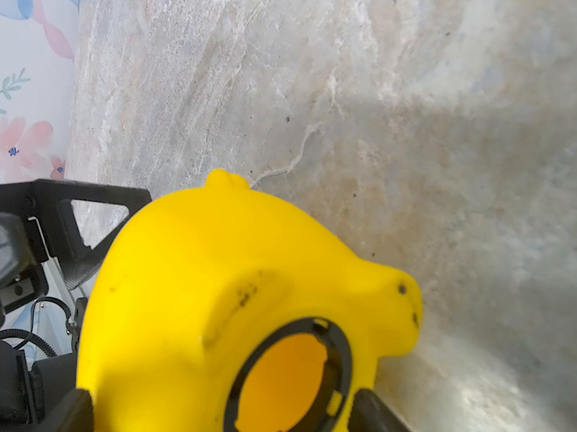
Query: Which is the more faraway one, the surface at column 352, row 216 or the surface at column 252, row 159?
Options: the surface at column 252, row 159 | the surface at column 352, row 216
Result: the surface at column 252, row 159
Query: distance from camera to the surface at column 51, row 14?
Options: 43.5 cm | 95.7 cm
Result: 43.5 cm
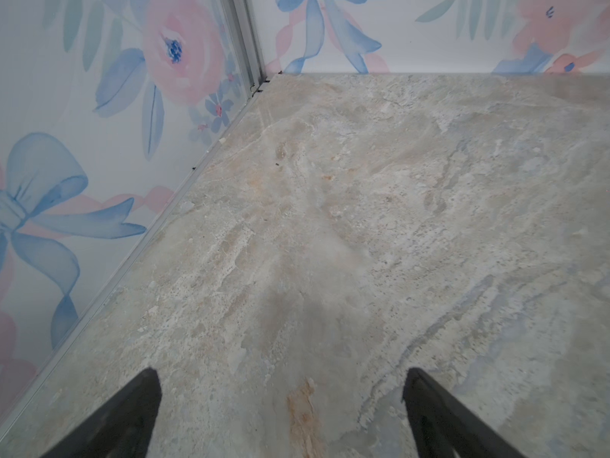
Query: Which is the more faraway one, the surface at column 137, row 126 or the surface at column 411, row 259?
Options: the surface at column 411, row 259 | the surface at column 137, row 126
Result: the surface at column 137, row 126
Query: distance from camera to the surface at column 570, row 337?
Options: 16.6 cm | 27.8 cm
Result: 16.6 cm
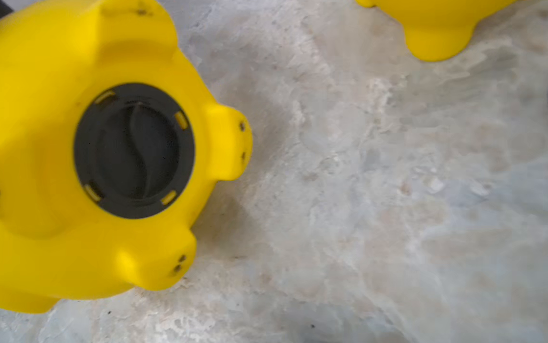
Query: Which is the more faraway one, the surface at column 208, row 13 or the surface at column 274, row 155?
Options: the surface at column 208, row 13 | the surface at column 274, row 155
Result: the surface at column 208, row 13
Query: distance from camera to the surface at column 205, row 274?
Options: 10.7 cm | 15.8 cm | 7.2 cm
Result: 15.8 cm
